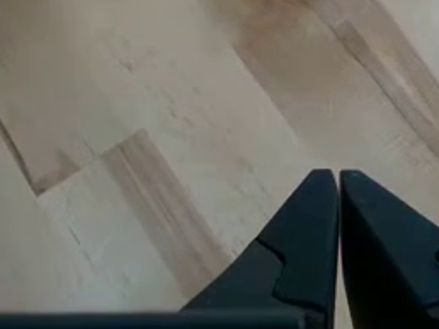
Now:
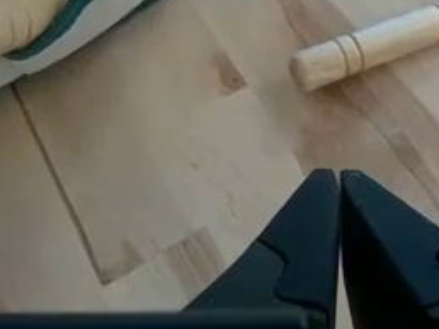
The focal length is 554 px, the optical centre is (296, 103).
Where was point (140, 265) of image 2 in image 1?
[76, 171]
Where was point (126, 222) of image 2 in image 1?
[58, 129]
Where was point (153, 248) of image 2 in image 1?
[89, 153]
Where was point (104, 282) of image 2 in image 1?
[38, 191]
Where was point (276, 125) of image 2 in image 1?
[214, 20]
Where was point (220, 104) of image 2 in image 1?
[153, 1]
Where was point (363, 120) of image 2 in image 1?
[306, 10]
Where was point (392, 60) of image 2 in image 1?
out of view
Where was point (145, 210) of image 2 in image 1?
[77, 116]
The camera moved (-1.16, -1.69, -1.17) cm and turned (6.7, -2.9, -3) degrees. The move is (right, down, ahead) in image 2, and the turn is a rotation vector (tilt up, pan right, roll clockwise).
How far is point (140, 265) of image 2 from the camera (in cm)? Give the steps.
Match in image 1: (76, 171)
Lens distortion: small
With the camera's turn undone = (76, 171) rotated by (-6.7, 2.9, 3) degrees = (99, 225)
Shift in x = 99 − 140 = -41 px
Pixels from centre = 99 − 296 = -197 px
Depth = (focal length × move right − pixels from centre × move ahead) / shift = (554 × (-1.16) − (-197) × (-1.17)) / (-41) = (-642.64 − 230.49) / (-41) = -873.13 / (-41) = 21.3 cm
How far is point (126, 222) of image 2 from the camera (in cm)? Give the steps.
Match in image 1: (58, 129)
Lens distortion: small
With the camera's turn undone = (58, 129) rotated by (-6.7, 2.9, 3) degrees = (85, 182)
Shift in x = 85 − 126 = -41 px
Pixels from centre = 85 − 296 = -211 px
Depth = (focal length × move right − pixels from centre × move ahead) / shift = (554 × (-1.16) − (-211) × (-1.17)) / (-41) = (-642.64 − 246.87) / (-41) = -889.51 / (-41) = 21.7 cm
